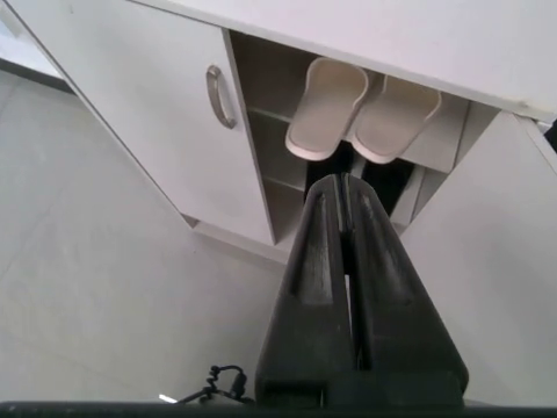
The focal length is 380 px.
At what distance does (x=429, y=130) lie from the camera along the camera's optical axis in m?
0.567

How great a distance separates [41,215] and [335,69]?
3.600 ft

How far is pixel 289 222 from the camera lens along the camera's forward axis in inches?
39.68

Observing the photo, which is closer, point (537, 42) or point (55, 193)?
point (537, 42)

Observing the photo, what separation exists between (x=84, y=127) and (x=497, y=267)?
52.19 inches

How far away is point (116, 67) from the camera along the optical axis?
49.1 centimetres

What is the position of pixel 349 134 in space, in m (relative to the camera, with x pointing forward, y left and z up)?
(0.558, -0.106, 0.111)

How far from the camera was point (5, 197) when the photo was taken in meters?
1.283

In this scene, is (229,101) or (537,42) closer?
(537,42)

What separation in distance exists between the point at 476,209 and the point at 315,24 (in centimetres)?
26.5

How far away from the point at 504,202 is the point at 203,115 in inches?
14.98

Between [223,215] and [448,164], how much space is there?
54.0cm

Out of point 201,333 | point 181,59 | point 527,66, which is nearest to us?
point 527,66

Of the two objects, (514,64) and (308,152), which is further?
(308,152)

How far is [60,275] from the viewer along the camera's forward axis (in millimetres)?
1190

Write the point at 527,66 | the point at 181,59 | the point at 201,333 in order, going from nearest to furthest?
the point at 527,66 → the point at 181,59 → the point at 201,333

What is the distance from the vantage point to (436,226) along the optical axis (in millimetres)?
520

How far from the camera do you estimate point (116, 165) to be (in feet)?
4.199

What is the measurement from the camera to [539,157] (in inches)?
11.95

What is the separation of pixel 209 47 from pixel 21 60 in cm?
122.3

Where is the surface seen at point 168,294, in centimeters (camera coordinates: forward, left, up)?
(114.2, 31.5, -24.8)

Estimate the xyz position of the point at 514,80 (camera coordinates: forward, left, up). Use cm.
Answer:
(30.5, -20.0, 10.9)

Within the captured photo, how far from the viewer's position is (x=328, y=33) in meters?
0.334
